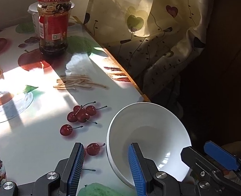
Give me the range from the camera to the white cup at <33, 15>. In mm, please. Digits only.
260
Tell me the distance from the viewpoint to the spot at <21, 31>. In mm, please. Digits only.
325
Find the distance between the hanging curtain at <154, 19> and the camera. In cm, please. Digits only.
41.0
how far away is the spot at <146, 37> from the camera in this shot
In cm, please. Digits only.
42.5
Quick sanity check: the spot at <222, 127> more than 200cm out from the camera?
nope
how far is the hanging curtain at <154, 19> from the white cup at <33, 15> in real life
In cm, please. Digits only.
34.1
